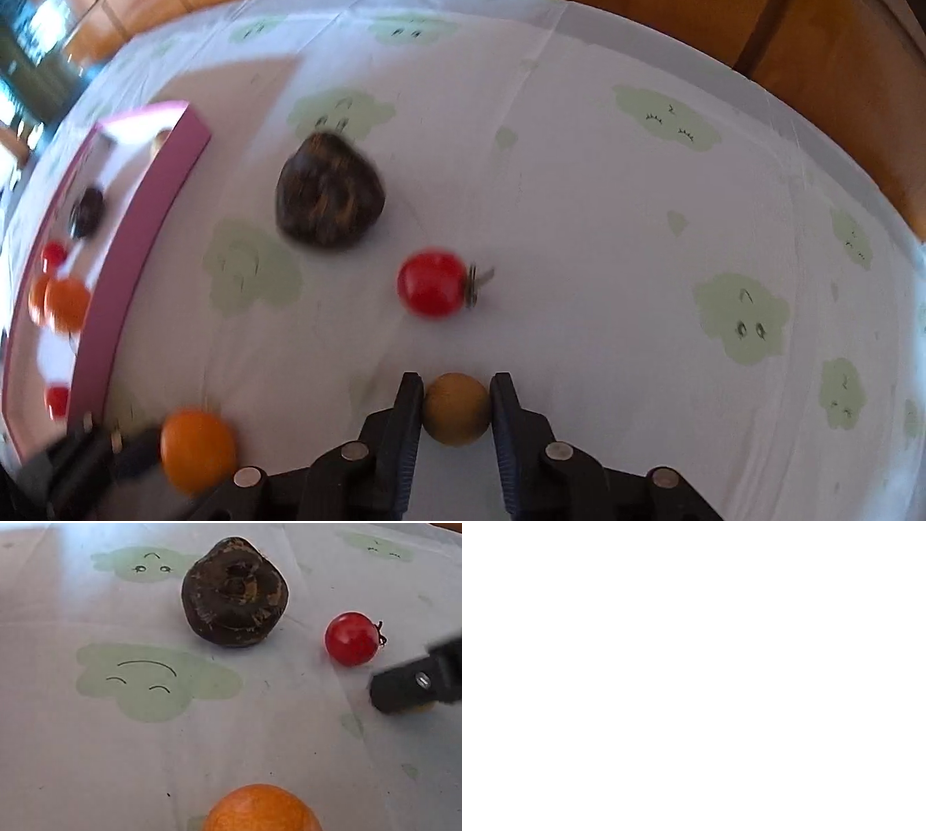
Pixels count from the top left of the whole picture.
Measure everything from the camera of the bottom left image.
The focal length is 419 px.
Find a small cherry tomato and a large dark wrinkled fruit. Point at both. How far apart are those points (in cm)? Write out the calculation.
Small cherry tomato: pixel (353, 638), depth ≈ 18.5 cm
Large dark wrinkled fruit: pixel (234, 602), depth ≈ 17.4 cm
Offset in the image plane ≈ 5.5 cm
Depth offset = 18.5 − 17.4 = 1.1 cm
Distance = √(offset in the image plane² + depth offset²) = √(5.5² + 1.1²) = 5.6 cm
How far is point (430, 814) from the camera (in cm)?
15.1
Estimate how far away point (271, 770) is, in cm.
14.8
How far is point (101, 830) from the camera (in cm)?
11.8
